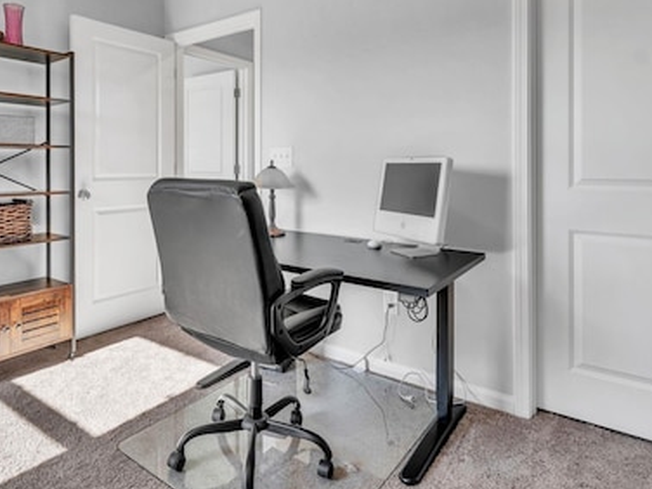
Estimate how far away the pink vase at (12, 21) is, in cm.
261.7
